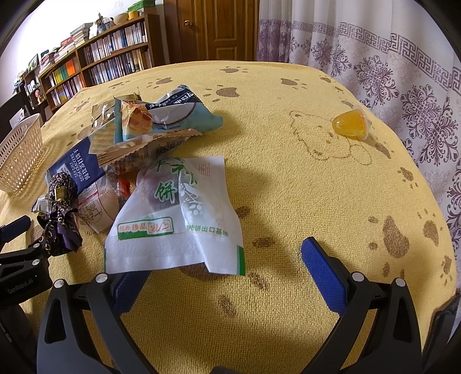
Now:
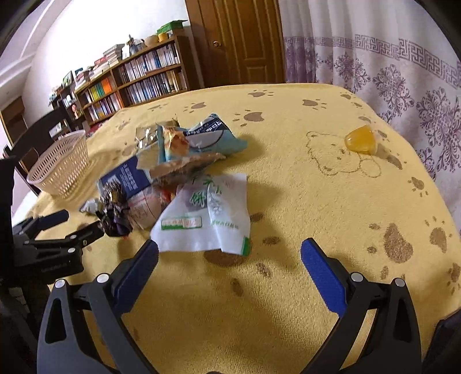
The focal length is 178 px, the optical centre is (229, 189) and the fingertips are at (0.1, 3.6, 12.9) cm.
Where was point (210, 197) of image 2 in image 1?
[183, 190]
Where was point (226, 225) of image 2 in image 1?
[210, 232]
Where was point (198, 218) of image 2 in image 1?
[167, 219]
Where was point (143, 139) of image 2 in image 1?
[99, 117]
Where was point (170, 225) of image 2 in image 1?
[129, 231]
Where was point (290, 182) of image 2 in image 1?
[278, 168]
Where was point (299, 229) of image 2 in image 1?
[295, 226]
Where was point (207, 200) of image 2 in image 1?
[178, 193]
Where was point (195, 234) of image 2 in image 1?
[165, 243]
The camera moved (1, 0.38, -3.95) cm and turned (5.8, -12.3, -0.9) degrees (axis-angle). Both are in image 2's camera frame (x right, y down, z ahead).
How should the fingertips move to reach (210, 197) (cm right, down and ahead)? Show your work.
Same point in image 1: (183, 190)
Lens distortion: too large to triangulate
Estimated depth ≈ 13.6 cm
Right of the camera = (x - centre x) · depth / focal length = (210 - 229) · 13.6 / 178 = -1.5 cm
Down from the camera = (y - centre y) · depth / focal length = (197 - 189) · 13.6 / 178 = 0.6 cm
From the fingertips = (right, down, depth) - fingertips = (-1.5, 0.6, 13.6) - (0.1, 3.6, 12.9) = (-1.6, -3.0, 0.7) cm
If I closed now, would that point be between the fingertips? no
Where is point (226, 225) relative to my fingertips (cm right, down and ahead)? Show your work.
Same point in image 1: (210, 232)
Lens distortion: small
Without the rotation = (210, 232) rotated by (-5.8, 12.3, 0.9) degrees = (248, 252)
Shift in y = 252 - 225 = 27 px
Pixels from centre = 252 - 189 = 63 px
Depth = (focal length · move down - pixels from centre · move ahead) / shift = (178 · 0.38 - 63 · (-3.95)) / 27 = (67.64 - (-248.85)) / 27 = 316.49 / 27 = 11.7 cm
Right of the camera = (x - centre x) · depth / focal length = (226 - 229) · 11.7 / 178 = -0.2 cm
Down from the camera = (y - centre y) · depth / focal length = (225 - 189) · 11.7 / 178 = 2.4 cm
From the fingertips = (right, down, depth) - fingertips = (-0.2, 2.4, 11.7) - (0.1, 3.6, 12.9) = (-0.3, -1.2, -1.2) cm
If I closed now, would that point be between the fingertips? maybe
